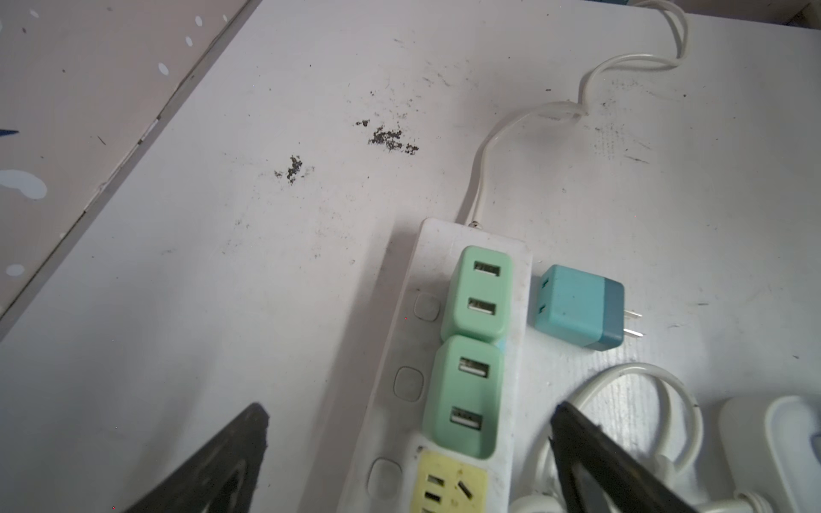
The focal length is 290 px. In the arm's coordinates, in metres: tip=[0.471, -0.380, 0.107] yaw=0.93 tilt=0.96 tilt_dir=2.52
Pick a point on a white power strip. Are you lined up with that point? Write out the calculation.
White power strip: at (402, 338)
Where the gripper would land if lowered vertically: (409, 416)
Offset right in the picture ≈ -0.004 m
Offset up in the picture ≈ 0.037 m
Picture right, in the arm's axes = (cos(yaw), sin(yaw)) = (cos(0.93), sin(0.93)) = (0.598, 0.802)
Picture up, in the arm's axes = (-sin(yaw), cos(yaw)) = (-0.802, 0.598)
Move = offset right · picture right + offset up · picture up = -0.004 · (0.598, 0.802) + 0.037 · (-0.802, 0.598) = (-0.032, 0.019) m
New position = tip + move = (0.471, -0.380) + (-0.032, 0.019) = (0.439, -0.361) m
Length of the move = √((-0.032)² + 0.019²) = 0.037 m
Lined up (within 0.02 m)? 0.037 ≥ 0.02, so no
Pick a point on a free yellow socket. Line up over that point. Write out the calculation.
Free yellow socket: at (448, 484)
Where the gripper would land if lowered vertically: (409, 416)
Offset right in the picture ≈ 0.018 m
Offset up in the picture ≈ -0.028 m
Picture right, in the arm's axes = (cos(yaw), sin(yaw)) = (cos(0.93), sin(0.93)) = (0.598, 0.802)
Picture up, in the arm's axes = (-sin(yaw), cos(yaw)) = (-0.802, 0.598)
Move = offset right · picture right + offset up · picture up = 0.018 · (0.598, 0.802) + (-0.028) · (-0.802, 0.598) = (0.033, -0.002) m
New position = tip + move = (0.471, -0.380) + (0.033, -0.002) = (0.504, -0.382) m
Length of the move = √(0.033² + (-0.002)²) = 0.033 m
Lined up already (within 0.02 m)? 0.033 ≥ 0.02, so no
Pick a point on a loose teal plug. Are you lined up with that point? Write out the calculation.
Loose teal plug: at (577, 311)
Where the gripper would land if lowered vertically: (409, 416)
Offset right in the picture ≈ 0.105 m
Offset up in the picture ≈ 0.053 m
Picture right, in the arm's axes = (cos(yaw), sin(yaw)) = (cos(0.93), sin(0.93)) = (0.598, 0.802)
Picture up, in the arm's axes = (-sin(yaw), cos(yaw)) = (-0.802, 0.598)
Move = offset right · picture right + offset up · picture up = 0.105 · (0.598, 0.802) + 0.053 · (-0.802, 0.598) = (0.020, 0.116) m
New position = tip + move = (0.471, -0.380) + (0.020, 0.116) = (0.491, -0.264) m
Length of the move = √(0.020² + 0.116²) = 0.118 m
Lined up (within 0.02 m)? 0.118 ≥ 0.02, so no
